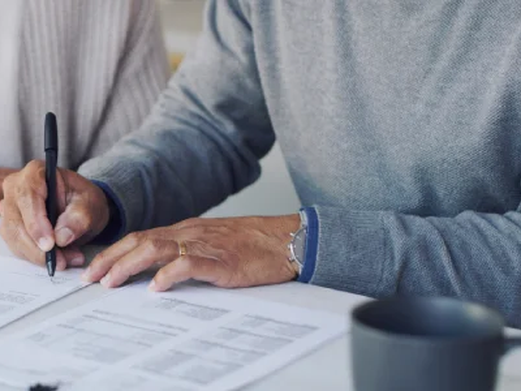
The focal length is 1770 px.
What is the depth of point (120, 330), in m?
1.353
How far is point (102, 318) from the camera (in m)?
1.379
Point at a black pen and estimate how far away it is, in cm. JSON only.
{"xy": [51, 185], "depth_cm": 156.1}
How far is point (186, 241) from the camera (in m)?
1.495
